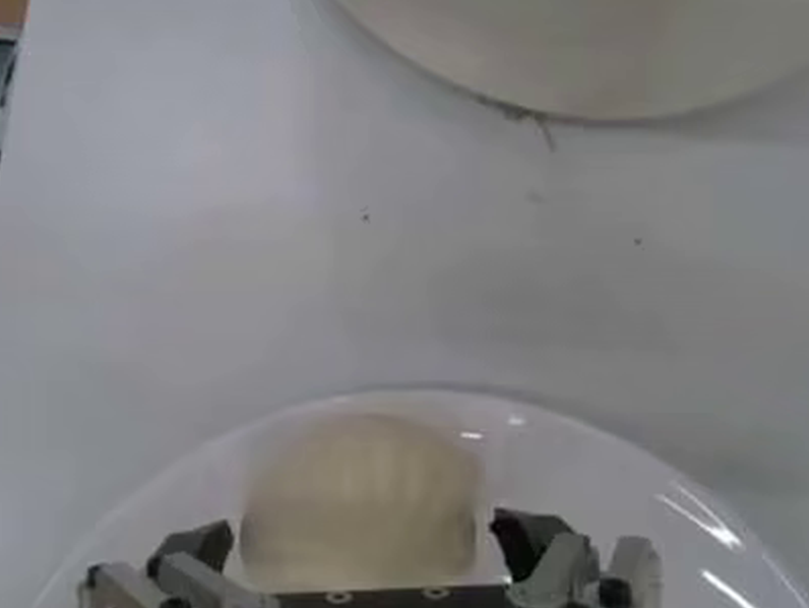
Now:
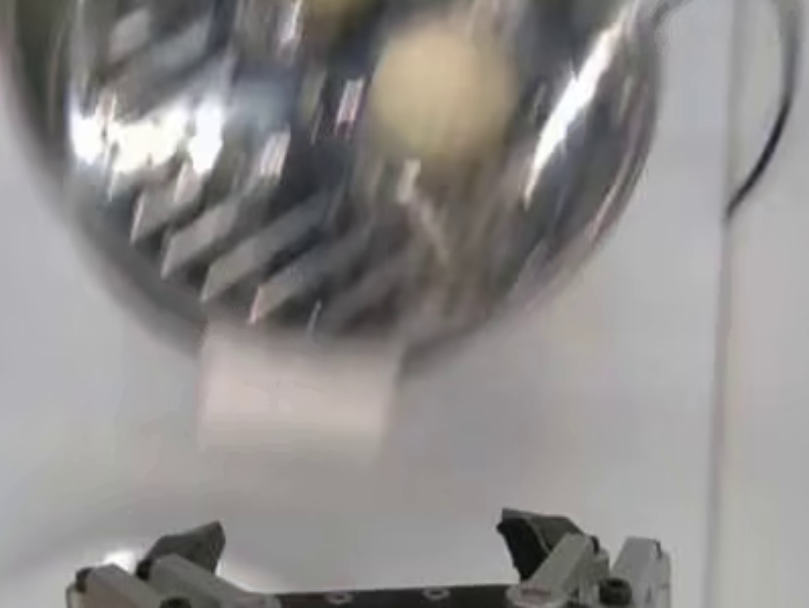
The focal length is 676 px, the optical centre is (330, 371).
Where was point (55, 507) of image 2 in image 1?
[233, 352]
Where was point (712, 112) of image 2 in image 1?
out of view
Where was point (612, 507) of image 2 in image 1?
out of view
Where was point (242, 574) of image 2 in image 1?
[568, 451]
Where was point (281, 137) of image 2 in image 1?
out of view
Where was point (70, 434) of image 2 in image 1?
[246, 231]
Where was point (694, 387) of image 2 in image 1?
out of view
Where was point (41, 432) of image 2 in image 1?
[200, 231]
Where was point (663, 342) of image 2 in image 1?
out of view
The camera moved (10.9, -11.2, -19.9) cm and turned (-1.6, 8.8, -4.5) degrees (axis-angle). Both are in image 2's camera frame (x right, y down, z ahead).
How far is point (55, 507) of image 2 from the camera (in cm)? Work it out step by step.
Match in image 1: (233, 352)
Lens distortion: small
Corrected for the turn = (233, 352) rotated by (1.6, -8.8, 4.5) degrees = (126, 320)
Shift in y = 320 - 507 = -187 px
Pixels from centre = 320 - 371 = -51 px
Depth = (focal length · move down - pixels from centre · move ahead) / shift = (676 · (-11.2) - (-51) · (-19.9)) / (-187) = (-7571.2 - 1014.9) / (-187) = -8586.1 / (-187) = 45.9 cm
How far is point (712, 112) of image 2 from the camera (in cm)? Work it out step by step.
Match in image 1: out of view, so can't triangulate
Depth ≈ 56.4 cm
